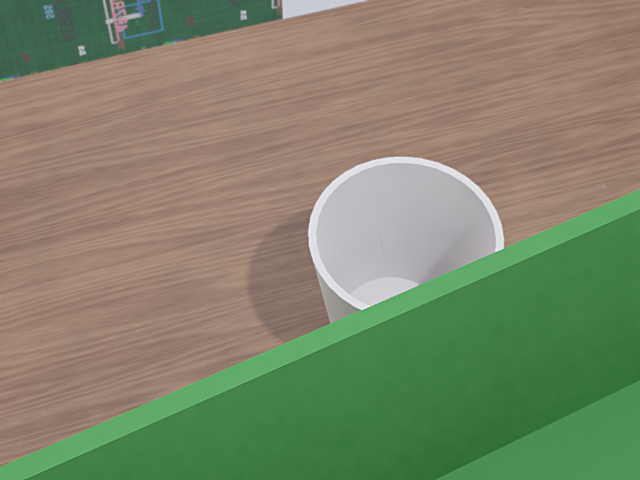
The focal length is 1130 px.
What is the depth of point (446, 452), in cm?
44.6
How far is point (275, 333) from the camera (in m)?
0.509
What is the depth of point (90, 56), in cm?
144.2
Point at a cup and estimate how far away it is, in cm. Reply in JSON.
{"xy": [396, 230], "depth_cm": 49.7}
